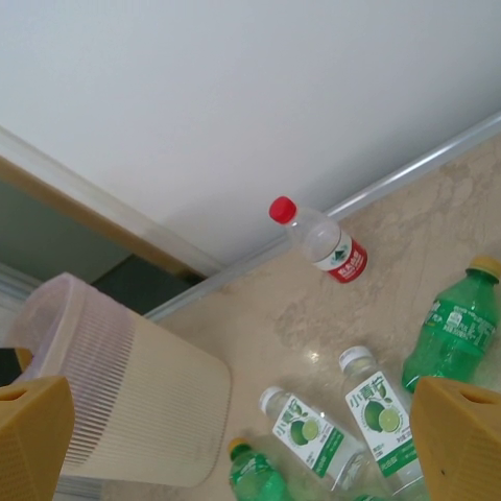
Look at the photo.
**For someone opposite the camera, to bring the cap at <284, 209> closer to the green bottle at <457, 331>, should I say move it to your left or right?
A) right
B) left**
B

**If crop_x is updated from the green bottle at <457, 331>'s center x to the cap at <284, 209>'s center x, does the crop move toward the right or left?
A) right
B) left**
B

